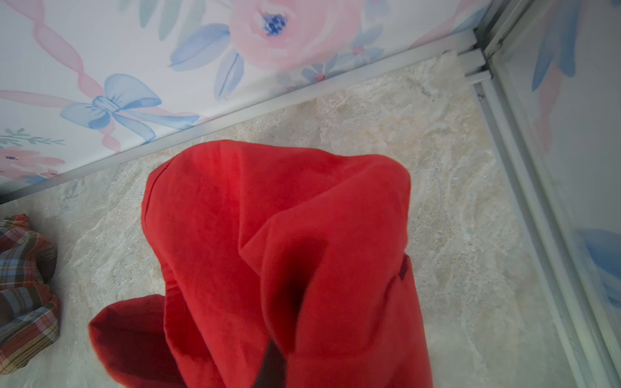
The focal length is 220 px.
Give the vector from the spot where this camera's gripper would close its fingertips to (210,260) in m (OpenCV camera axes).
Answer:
(-0.049, -0.013, 0.034)

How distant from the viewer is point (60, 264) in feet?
1.24

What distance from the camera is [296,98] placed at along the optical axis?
311mm

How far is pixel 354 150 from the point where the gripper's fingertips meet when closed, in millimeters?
219

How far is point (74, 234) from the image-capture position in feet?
1.25

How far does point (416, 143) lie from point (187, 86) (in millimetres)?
300

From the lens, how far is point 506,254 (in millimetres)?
219

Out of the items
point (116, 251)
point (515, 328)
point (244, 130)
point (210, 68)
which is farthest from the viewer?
point (116, 251)

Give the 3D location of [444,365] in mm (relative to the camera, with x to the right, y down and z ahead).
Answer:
(151, 163, 218)

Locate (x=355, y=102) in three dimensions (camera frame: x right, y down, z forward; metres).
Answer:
(0.078, -0.111, 0.283)

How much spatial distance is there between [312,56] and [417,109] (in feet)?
0.47

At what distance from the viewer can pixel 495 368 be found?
0.21 meters

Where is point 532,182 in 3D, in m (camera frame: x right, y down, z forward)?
(0.263, -0.010, 0.241)

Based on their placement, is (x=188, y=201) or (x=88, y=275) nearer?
(x=188, y=201)

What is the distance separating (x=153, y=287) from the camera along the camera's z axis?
0.32 m

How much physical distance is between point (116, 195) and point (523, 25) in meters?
0.60

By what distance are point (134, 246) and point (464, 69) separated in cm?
51.9

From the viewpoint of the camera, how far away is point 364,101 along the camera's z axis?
280 millimetres

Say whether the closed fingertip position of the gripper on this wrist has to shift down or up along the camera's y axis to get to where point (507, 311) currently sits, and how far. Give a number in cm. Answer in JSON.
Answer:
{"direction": "down", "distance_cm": 5.8}

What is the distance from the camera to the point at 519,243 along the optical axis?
0.714 feet

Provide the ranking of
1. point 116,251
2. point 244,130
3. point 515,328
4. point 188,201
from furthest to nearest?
1. point 116,251
2. point 244,130
3. point 515,328
4. point 188,201

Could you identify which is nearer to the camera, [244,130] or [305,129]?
[305,129]

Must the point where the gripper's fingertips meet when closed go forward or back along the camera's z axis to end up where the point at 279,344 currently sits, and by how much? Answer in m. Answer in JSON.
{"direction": "back", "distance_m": 0.027}

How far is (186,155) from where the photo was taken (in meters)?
0.17

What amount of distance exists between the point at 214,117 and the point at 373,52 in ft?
0.82

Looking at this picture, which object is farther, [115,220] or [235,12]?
[115,220]
